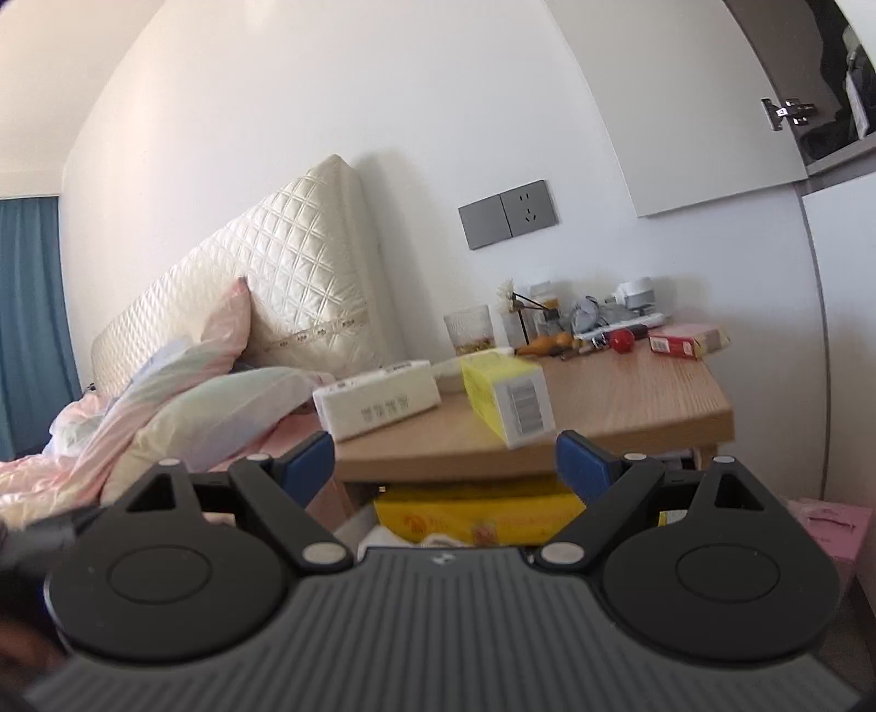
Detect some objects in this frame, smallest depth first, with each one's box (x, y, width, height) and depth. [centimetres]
1. yellow box: [462, 353, 93, 94], 28.3 cm
2. yellow box: [374, 475, 211, 71], 32.2 cm
3. red box: [649, 324, 80, 35], 33.5 cm
4. white box: [313, 360, 128, 81], 43.0 cm
5. red ball: [608, 328, 27, 25], 46.1 cm
6. pastel pillow: [101, 367, 232, 137], 49.5 cm
7. clear glass cup: [444, 305, 51, 50], 67.2 cm
8. pastel pillow: [64, 279, 187, 225], 75.8 cm

